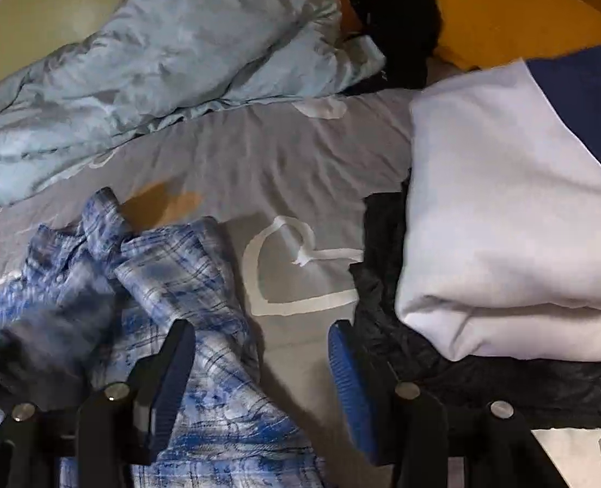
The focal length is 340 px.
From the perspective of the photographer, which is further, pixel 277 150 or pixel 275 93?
pixel 275 93

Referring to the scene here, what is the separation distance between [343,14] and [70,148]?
2.137ft

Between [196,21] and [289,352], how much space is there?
1.806 feet

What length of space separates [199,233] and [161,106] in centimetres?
34.9

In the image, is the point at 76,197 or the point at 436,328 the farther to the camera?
the point at 76,197

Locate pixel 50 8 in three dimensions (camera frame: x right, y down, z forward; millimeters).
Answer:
(-710, -708, 590)

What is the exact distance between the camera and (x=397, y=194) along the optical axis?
10.70 inches

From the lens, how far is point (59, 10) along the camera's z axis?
0.61 m

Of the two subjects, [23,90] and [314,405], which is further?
[23,90]

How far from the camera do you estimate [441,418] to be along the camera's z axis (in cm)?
6.6

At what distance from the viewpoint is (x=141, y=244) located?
370mm

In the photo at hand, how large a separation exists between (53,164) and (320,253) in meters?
0.60

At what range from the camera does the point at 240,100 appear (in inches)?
23.19

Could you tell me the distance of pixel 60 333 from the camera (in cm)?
22.4

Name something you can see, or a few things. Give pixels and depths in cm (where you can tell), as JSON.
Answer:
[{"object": "blue plaid shirt", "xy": [178, 309], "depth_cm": 25.7}, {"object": "pale blue duvet", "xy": [156, 70], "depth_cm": 50.1}, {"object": "black jacket", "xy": [537, 385]}, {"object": "bed", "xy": [265, 168], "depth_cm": 43.2}]

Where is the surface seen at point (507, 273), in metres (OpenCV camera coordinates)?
(0.081, 0.011, 0.112)

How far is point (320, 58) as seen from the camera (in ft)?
1.70

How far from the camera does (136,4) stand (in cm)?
48.1
